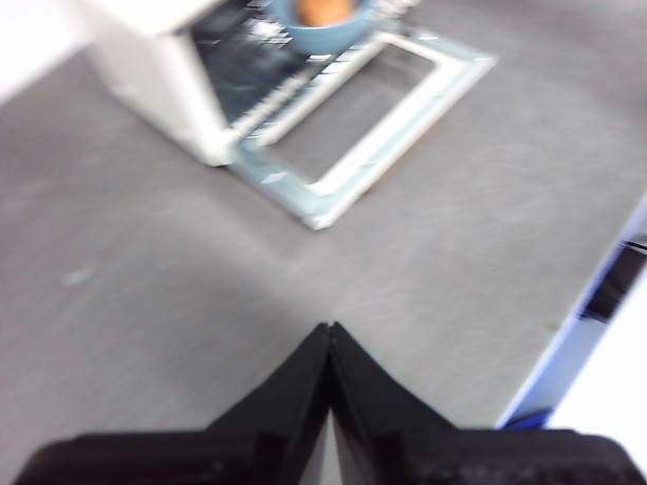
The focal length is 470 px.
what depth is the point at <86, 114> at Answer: 65.0 cm
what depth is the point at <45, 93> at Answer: 68.3 cm
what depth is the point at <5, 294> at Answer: 52.3 cm
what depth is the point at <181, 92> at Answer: 45.1 cm
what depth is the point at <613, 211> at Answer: 47.8 cm
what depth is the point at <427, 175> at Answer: 53.0 cm
